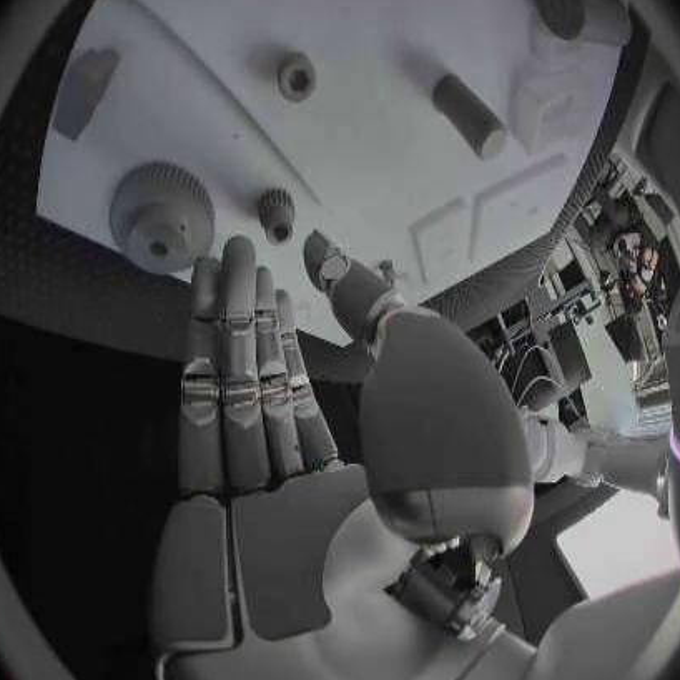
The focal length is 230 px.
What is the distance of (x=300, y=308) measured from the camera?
0.788 feet

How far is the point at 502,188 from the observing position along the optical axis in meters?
0.151

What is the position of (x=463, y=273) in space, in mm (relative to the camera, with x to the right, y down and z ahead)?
(171, -74, 281)

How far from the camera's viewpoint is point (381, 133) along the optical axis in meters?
0.091

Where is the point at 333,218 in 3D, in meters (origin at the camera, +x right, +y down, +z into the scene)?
(-0.005, -0.068, 0.149)

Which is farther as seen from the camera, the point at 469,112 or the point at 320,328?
the point at 320,328

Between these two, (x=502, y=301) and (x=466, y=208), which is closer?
(x=466, y=208)

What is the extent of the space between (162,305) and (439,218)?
0.825ft

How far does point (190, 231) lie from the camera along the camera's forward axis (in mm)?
95

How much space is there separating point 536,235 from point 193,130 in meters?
0.393

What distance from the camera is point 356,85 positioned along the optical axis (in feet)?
0.227

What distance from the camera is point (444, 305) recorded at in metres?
0.386

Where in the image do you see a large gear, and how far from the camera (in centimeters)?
(158,215), 7.9 centimeters

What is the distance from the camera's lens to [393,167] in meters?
0.111

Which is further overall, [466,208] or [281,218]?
[466,208]

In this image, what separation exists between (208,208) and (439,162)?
0.138 metres

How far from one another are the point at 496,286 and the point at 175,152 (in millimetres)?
504

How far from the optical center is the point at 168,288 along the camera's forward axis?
0.505 feet
